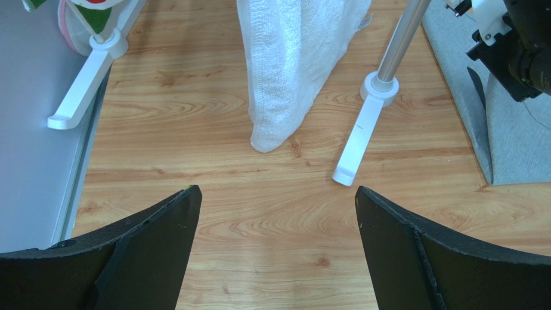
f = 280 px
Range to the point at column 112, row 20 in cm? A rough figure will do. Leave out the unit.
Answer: 41
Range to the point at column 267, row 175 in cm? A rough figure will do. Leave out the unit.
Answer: 42
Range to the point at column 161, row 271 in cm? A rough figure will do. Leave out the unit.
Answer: 10
